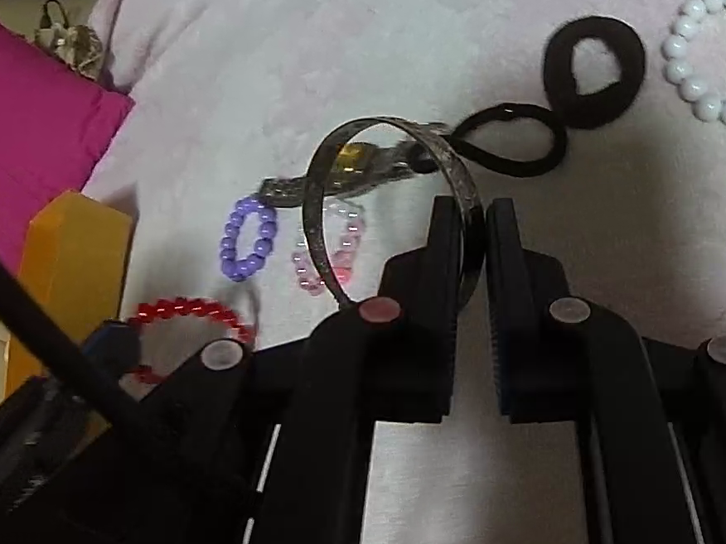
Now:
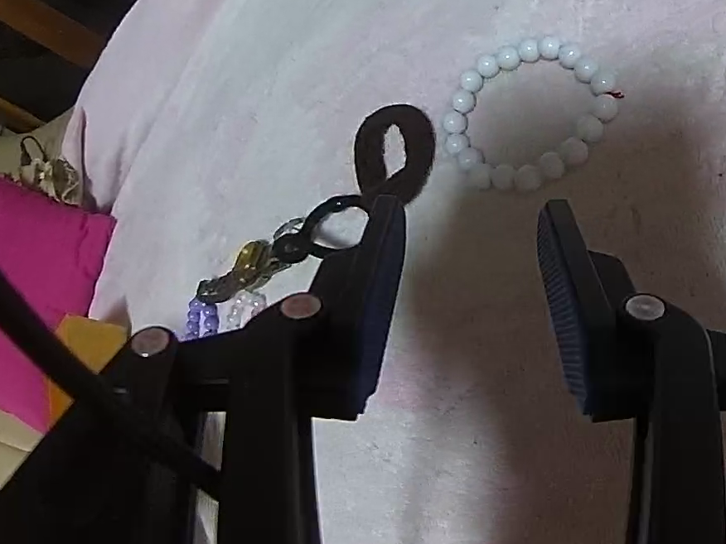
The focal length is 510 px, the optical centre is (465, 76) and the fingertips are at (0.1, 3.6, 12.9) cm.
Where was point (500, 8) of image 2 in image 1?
out of view
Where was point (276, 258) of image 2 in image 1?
[403, 163]
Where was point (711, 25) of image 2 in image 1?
out of view
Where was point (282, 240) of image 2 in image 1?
[413, 145]
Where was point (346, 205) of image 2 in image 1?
[519, 115]
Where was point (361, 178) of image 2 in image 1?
[549, 87]
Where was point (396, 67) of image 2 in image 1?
out of view
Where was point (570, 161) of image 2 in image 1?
out of view
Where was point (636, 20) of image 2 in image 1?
out of view
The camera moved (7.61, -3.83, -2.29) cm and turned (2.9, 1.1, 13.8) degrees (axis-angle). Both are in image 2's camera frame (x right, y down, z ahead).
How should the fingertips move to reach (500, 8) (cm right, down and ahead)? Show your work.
In image 1: out of view, so can't triangulate
Depth by eye ~ 22.4 cm
Right of the camera = (x - centre x) * depth / focal length = (500 - 465) * 22.4 / 510 = 1.5 cm
Down from the camera = (y - centre y) * depth / focal length = (8 - 76) * 22.4 / 510 = -3.0 cm
Offset = (right, down, depth) - fingertips = (1.5, -3.0, 22.4) - (0.1, 3.6, 12.9) = (1.4, -6.6, 9.5) cm
Between the fingers? no
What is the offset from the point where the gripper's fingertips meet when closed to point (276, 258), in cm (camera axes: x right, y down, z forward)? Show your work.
In image 1: (403, 163)
Lens distortion: too large to triangulate
Depth by eye ~ 24.0 cm
Right of the camera ~ -9.8 cm
Down from the camera ~ 9.4 cm
Offset = (right, down, depth) - fingertips = (-9.8, 9.4, 24.0) - (0.1, 3.6, 12.9) = (-9.9, 5.8, 11.1) cm
Between the fingers? no
